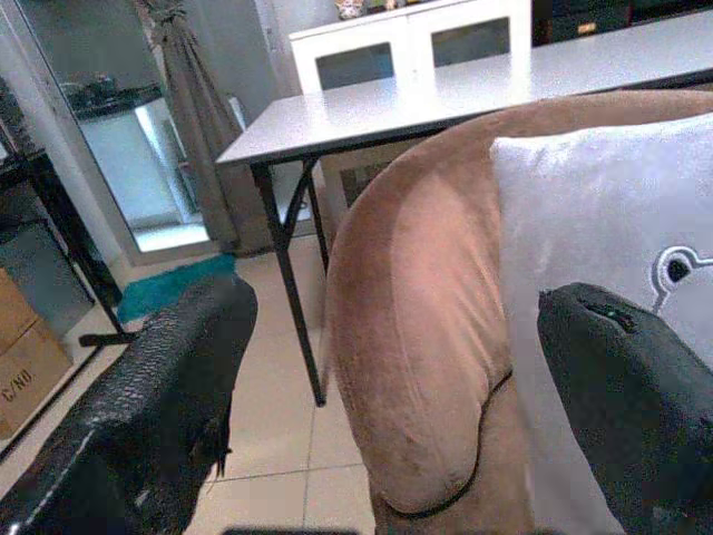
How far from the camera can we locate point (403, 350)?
1.629 ft

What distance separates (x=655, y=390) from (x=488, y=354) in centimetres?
61.7

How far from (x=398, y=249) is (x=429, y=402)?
184 mm

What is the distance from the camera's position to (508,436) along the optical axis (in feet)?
1.992

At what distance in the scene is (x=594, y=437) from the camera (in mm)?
83

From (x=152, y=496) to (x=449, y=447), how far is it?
1.642 ft

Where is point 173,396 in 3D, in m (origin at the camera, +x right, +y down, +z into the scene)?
(-0.027, 0.018, 0.064)

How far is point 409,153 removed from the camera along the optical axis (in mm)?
710

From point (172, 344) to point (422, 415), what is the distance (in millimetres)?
455

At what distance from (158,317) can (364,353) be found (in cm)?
42.7

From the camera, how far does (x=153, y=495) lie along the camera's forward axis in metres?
0.064

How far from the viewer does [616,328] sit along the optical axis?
76 millimetres

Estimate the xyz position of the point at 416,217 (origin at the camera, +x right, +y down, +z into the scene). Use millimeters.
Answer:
(68, -63, 604)

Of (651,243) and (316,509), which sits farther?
(316,509)

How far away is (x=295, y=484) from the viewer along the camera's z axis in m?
1.009

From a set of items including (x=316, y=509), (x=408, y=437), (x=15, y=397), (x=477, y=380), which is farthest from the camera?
(x=15, y=397)

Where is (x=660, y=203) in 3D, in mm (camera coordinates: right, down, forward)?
(156, -33, 241)

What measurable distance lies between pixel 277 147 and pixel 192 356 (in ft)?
2.743

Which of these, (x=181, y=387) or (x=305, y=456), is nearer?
(x=181, y=387)

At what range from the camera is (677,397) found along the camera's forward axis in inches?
2.46

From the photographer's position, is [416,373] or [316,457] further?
[316,457]

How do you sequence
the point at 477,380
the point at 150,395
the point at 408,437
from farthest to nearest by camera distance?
1. the point at 477,380
2. the point at 408,437
3. the point at 150,395

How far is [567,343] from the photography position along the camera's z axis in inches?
3.51
